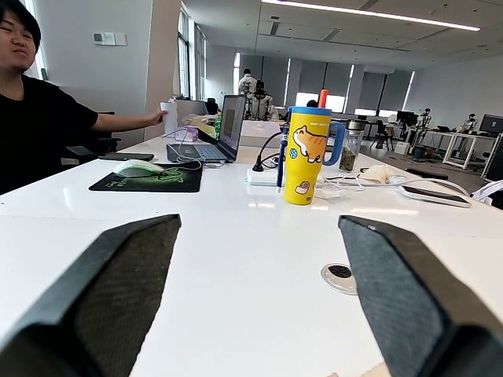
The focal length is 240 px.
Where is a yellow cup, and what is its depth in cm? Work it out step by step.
Location: (310, 123)
Edge pixels: (307, 204), (319, 108)
Apparent size = √((319 - 307)² + (204 - 108)²) = 97 px
True size ≈ 20.4 cm
Depth = focal length · true size / apparent size = 240 · 20.4 / 97 = 50.5 cm
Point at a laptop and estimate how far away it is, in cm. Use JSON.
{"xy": [231, 140], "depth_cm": 95.0}
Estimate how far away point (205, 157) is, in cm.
89.8
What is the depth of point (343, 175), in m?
0.821
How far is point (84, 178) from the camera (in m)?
0.605
